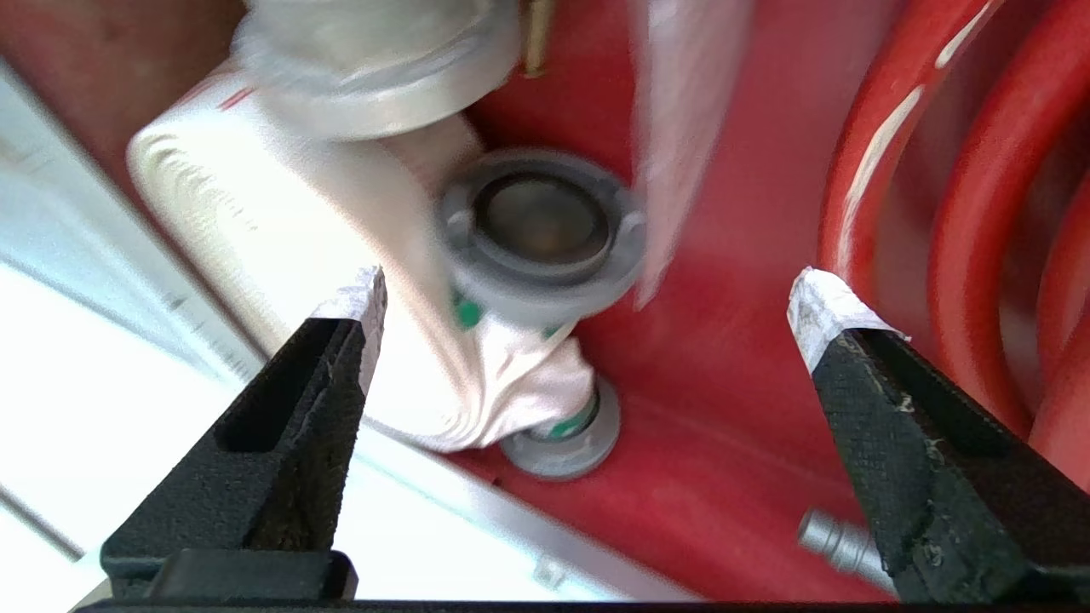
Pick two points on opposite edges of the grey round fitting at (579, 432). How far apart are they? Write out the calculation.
True span ≈ 9.8 cm
Endpoints: (523, 470), (619, 407)
Span in the image = √((619 - 523)² + (470 - 407)²) = 115 px
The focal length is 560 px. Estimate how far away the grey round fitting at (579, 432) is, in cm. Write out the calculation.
Distance = focal length · true span / span in the image = 560 · 9.8 / 115 = 47.7 cm
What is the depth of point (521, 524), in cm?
39.7
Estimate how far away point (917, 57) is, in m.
0.15
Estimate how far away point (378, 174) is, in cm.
26.1
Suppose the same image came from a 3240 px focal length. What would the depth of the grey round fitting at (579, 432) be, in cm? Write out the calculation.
Distance = focal length · true span / span in the image = 3240 · 9.8 / 115 = 276.1 cm
